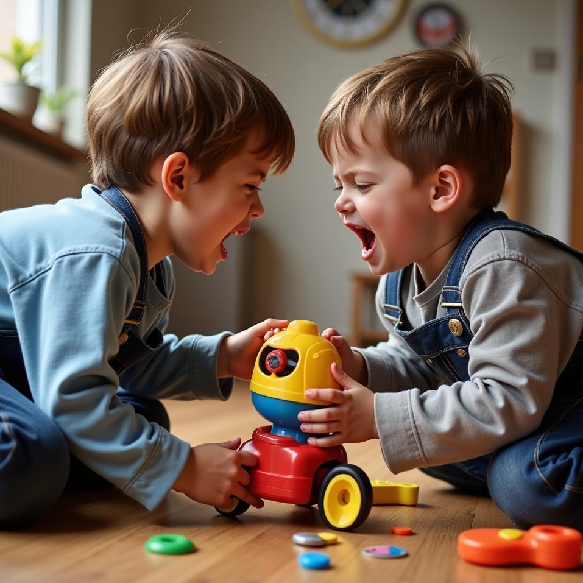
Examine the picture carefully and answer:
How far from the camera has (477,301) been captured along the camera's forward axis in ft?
3.45

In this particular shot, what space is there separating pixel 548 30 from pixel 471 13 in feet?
1.32

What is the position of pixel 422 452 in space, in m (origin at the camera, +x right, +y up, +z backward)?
(0.17, -0.21, -1.01)

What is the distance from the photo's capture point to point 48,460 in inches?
36.8

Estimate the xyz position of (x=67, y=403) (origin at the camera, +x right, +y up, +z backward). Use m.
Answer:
(-0.27, -0.14, -0.95)

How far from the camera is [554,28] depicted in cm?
398

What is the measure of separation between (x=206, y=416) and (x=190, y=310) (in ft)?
6.39

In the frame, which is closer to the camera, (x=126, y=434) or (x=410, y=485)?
(x=126, y=434)

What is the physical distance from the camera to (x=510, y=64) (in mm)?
4007

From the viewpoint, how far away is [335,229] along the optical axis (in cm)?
416

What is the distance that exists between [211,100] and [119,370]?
44 cm

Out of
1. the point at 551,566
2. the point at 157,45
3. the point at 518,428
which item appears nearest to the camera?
the point at 551,566

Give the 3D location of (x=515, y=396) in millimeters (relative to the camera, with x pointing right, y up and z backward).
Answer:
(287, -135, -1003)

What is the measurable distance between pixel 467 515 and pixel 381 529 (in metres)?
0.18

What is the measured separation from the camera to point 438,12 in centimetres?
403

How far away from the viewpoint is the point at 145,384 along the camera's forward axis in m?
1.34

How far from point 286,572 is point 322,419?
0.24 meters

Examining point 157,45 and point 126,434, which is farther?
point 157,45

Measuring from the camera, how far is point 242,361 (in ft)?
4.26

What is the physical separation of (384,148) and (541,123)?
10.1 ft

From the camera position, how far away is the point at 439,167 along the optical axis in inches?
46.4

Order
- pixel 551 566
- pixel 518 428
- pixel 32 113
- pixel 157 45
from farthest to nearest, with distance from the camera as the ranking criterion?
pixel 32 113, pixel 157 45, pixel 518 428, pixel 551 566

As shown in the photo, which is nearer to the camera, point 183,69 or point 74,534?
point 74,534
